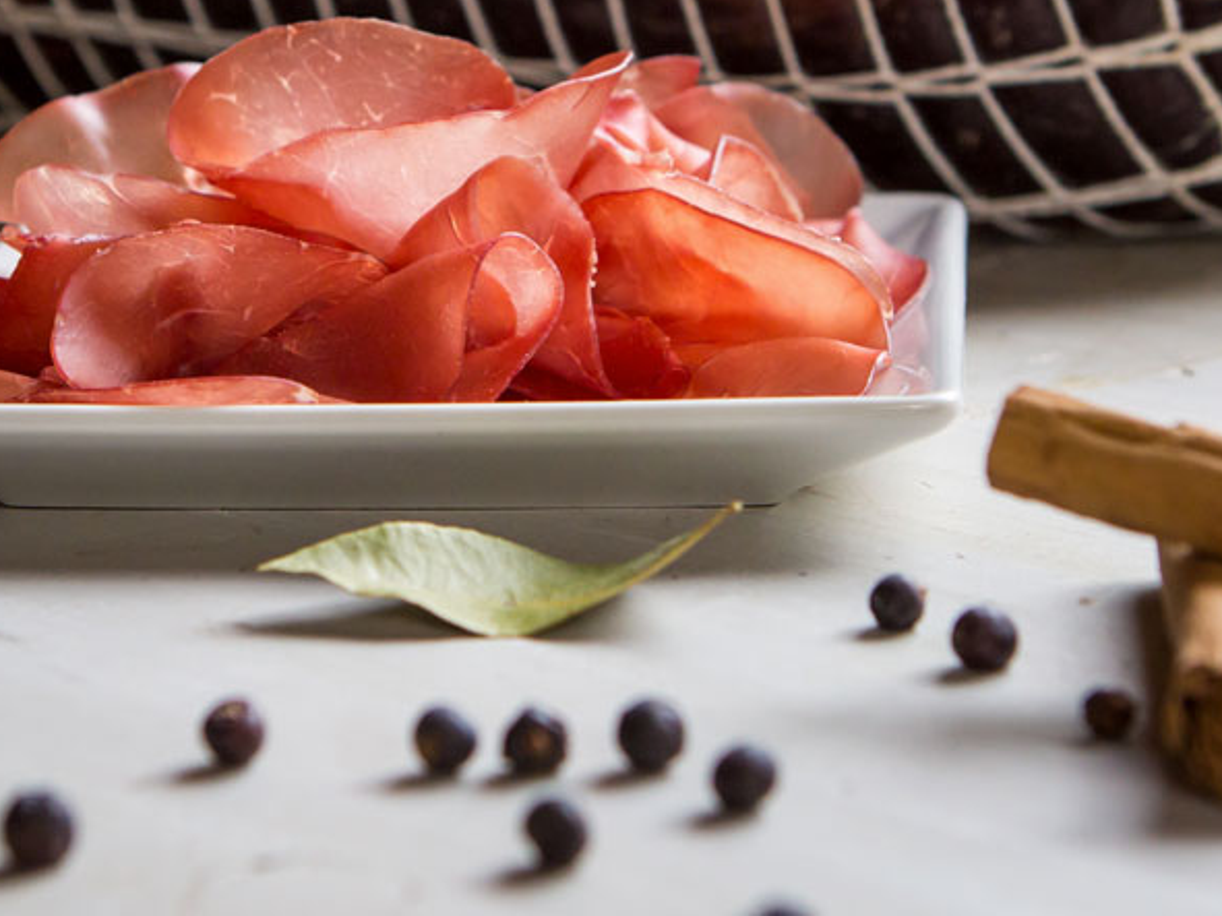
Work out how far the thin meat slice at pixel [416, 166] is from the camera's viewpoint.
about 49.3 cm
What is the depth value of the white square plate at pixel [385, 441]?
about 46.2 cm
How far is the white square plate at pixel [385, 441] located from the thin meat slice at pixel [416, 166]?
about 4.6 cm
